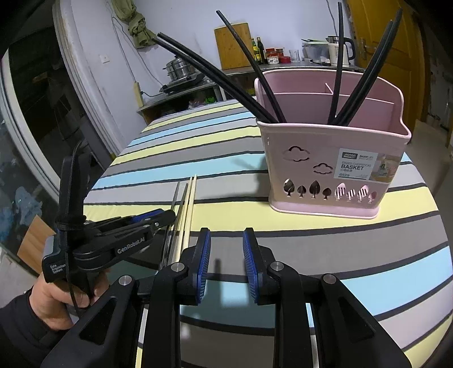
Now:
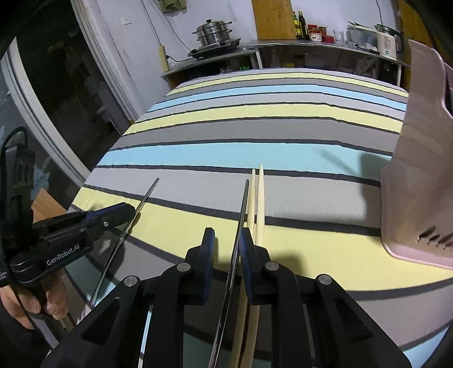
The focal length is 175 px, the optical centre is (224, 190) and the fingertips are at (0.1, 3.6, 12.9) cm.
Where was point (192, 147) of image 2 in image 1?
[159, 169]
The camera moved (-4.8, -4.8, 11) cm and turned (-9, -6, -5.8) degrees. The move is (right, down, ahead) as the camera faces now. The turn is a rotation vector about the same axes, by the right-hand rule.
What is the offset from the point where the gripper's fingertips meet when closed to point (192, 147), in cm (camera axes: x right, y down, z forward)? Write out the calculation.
Match in image 1: (159, 169)
Lens distortion: too large to triangulate
Depth ~ 22.8 cm
Right of the camera ~ -4.3 cm
Down from the camera ~ -5.8 cm
From the fingertips = (right, down, depth) - fingertips = (-4.3, -5.8, 22.8) - (0.1, 3.6, 12.9) = (-4.4, -9.4, 9.9) cm
Between the fingers? no
